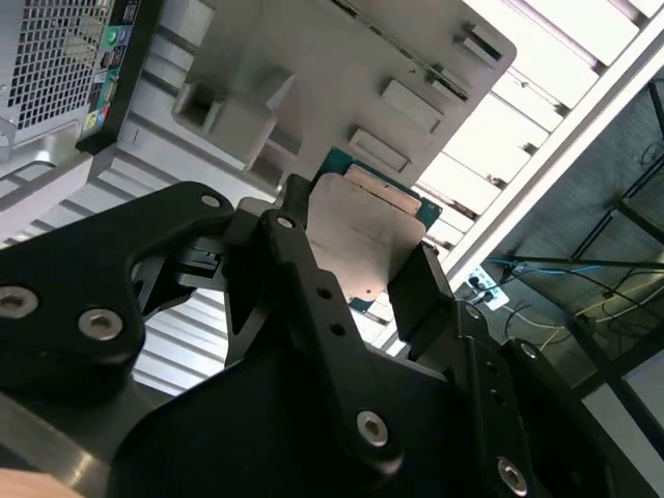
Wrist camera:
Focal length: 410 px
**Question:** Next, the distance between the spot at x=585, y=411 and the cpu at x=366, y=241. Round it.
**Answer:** 3 inches.

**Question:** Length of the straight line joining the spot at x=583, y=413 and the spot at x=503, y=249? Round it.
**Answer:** 53 inches.

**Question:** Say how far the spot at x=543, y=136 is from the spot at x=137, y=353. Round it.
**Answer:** 15 inches.

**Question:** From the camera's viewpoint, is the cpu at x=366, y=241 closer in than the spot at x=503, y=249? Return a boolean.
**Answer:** True

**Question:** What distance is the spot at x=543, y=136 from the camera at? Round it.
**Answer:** 14 inches.

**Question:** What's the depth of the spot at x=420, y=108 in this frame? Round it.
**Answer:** 13 inches.

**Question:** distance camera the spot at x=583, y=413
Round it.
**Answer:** 4 inches.

